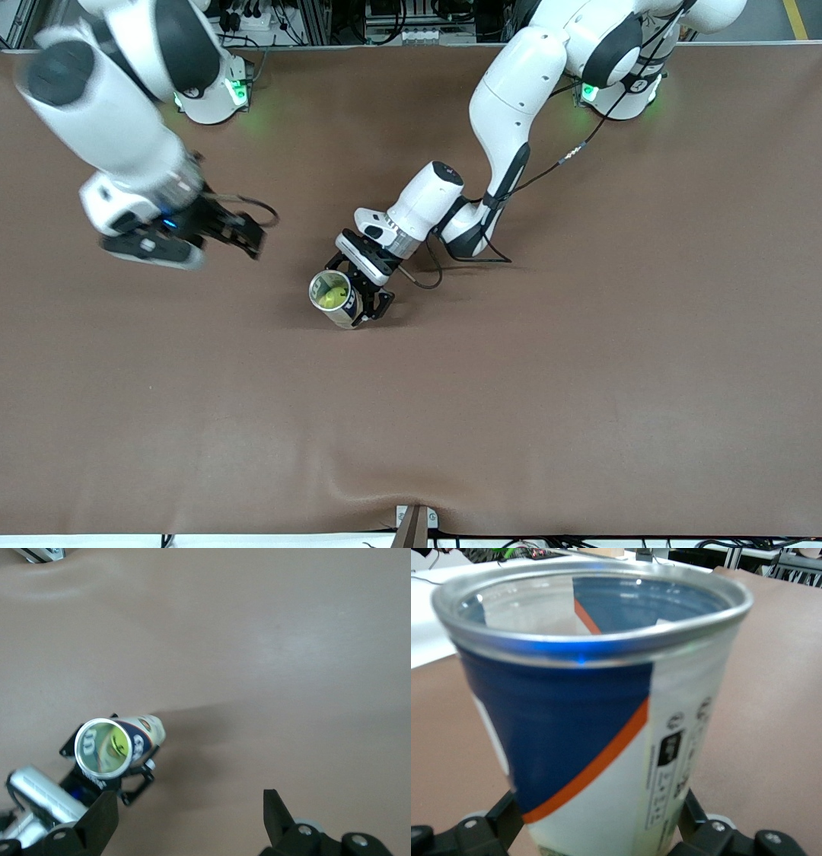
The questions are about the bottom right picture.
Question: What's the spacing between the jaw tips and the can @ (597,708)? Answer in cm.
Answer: Around 10.7 cm.

